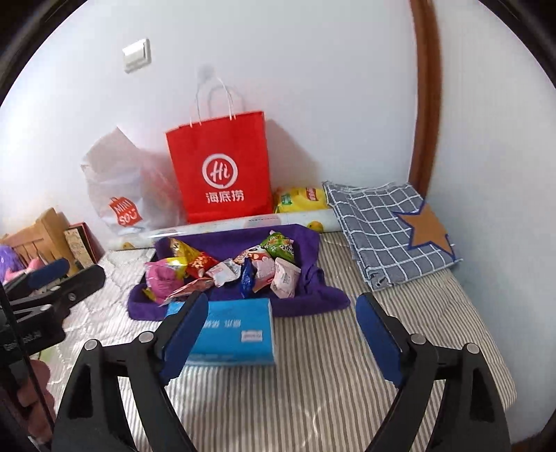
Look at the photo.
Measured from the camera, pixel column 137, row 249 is 49cm away.
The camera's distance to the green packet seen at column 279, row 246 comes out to 37cm.
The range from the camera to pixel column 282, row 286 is 33cm.
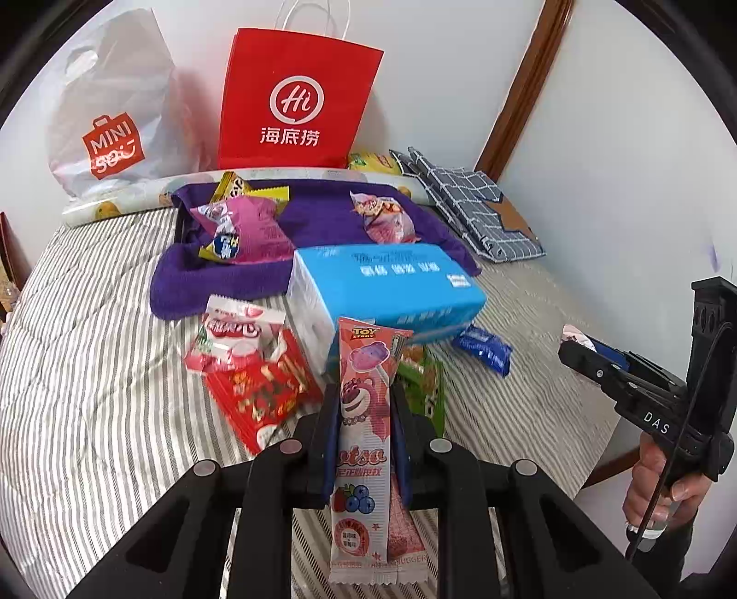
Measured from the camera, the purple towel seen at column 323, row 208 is 39cm away.
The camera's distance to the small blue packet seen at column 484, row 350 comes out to 25cm.
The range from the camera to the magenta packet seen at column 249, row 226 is 22cm.
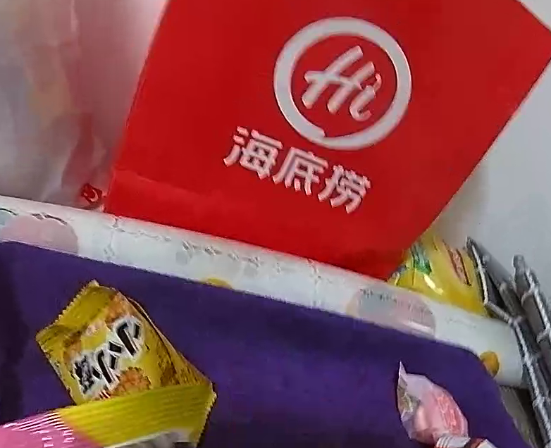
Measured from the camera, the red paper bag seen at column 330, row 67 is 25cm away.
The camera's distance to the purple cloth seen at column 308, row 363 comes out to 25cm.
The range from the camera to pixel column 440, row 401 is 24cm.
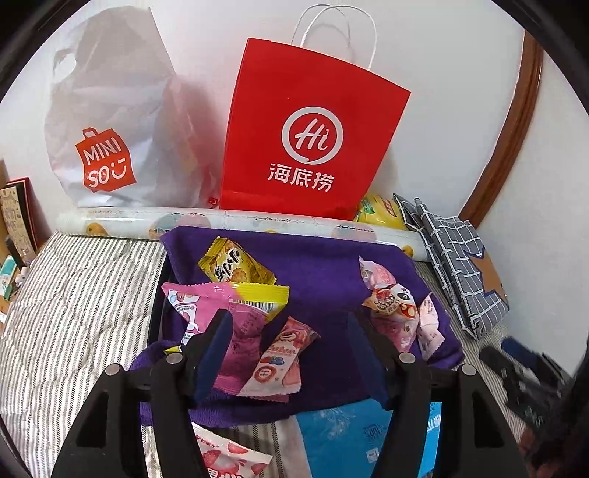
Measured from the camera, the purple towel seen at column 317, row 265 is 30cm away.
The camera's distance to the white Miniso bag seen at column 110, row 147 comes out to 19cm.
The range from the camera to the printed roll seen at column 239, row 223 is 28cm.
